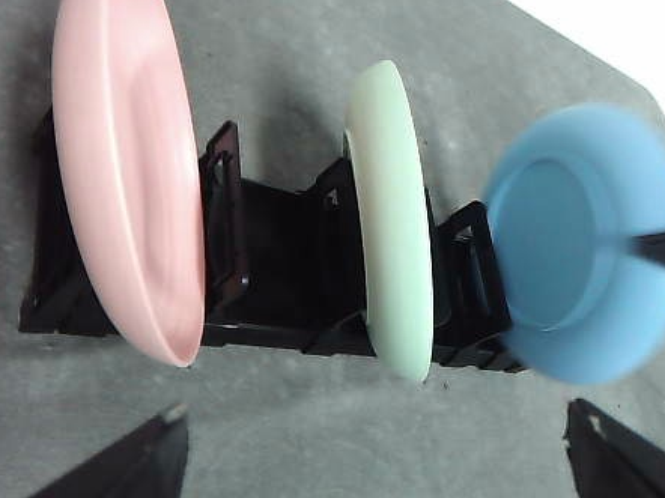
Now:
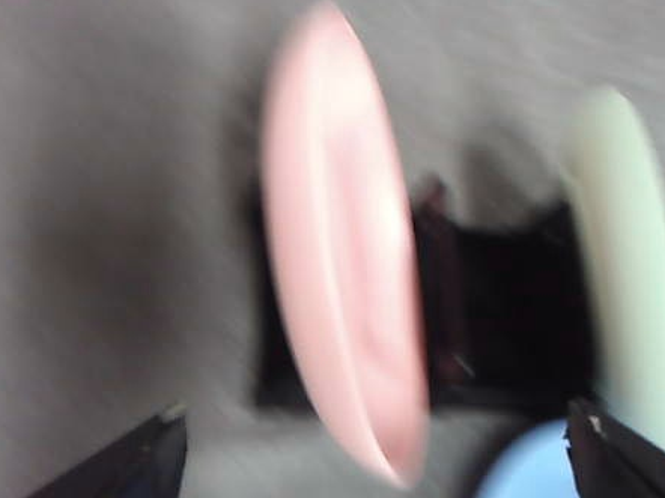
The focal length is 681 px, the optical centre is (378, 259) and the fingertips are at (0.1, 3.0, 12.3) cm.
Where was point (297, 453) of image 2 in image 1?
[69, 370]
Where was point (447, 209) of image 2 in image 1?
[233, 149]
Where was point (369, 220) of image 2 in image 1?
[158, 158]
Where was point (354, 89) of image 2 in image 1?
[150, 30]
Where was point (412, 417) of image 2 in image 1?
[192, 328]
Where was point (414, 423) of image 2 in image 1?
[192, 335]
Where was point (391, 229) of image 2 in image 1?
[180, 169]
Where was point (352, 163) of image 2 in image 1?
[145, 102]
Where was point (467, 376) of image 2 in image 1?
[244, 290]
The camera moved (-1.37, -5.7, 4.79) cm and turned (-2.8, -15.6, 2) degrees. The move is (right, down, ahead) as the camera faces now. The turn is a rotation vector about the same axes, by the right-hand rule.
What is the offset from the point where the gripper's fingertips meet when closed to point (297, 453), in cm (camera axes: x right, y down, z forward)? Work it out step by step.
Match in image 1: (69, 370)
Lens distortion: small
Without the rotation = (69, 370) rotated by (2.8, 15.6, -2) degrees = (277, 335)
Parallax in y = 335 − 453 = -118 px
Pixels from centre = 335 − 259 = 76 px
Depth = (focal length × move down − pixels from centre × move ahead) ÷ parallax = (681 × (-5.7) − 76 × 4.79) ÷ (-118) = (-3881.7 − 364.04) ÷ (-118) = -4245.74 ÷ (-118) = 36.0 cm
Right of the camera = (x − centre x) × depth ÷ focal length = (297 − 378) × 36.0 ÷ 681 = -4.3 cm
Down from the camera = (y − centre y) × depth ÷ focal length = (453 − 259) × 36.0 ÷ 681 = 10.3 cm
From the fingertips = (right, down, depth) − fingertips = (-4.3, 10.3, 36.0) − (0.1, 3.0, 12.3) = (-4.4, 7.3, 23.7) cm
Between the fingers? no
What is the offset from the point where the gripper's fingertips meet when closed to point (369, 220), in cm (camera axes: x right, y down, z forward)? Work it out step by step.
Match in image 1: (158, 158)
Lens distortion: small
Without the rotation = (158, 158) rotated by (2.8, 15.6, -2) degrees = (346, 134)
Parallax in y = 134 − 220 = -86 px
Pixels from centre = 134 − 259 = -125 px
Depth = (focal length × move down − pixels from centre × move ahead) ÷ parallax = (681 × (-5.7) − (-125) × 4.79) ÷ (-86) = (-3881.7 − (-598.75)) ÷ (-86) = -3282.95 ÷ (-86) = 38.2 cm
Right of the camera = (x − centre x) × depth ÷ focal length = (369 − 378) × 38.2 ÷ 681 = -0.5 cm
Down from the camera = (y − centre y) × depth ÷ focal length = (220 − 259) × 38.2 ÷ 681 = -2.2 cm
From the fingertips = (right, down, depth) − fingertips = (-0.5, -2.2, 38.2) − (0.1, 3.0, 12.3) = (-0.6, -5.2, 25.9) cm
Between the fingers? no
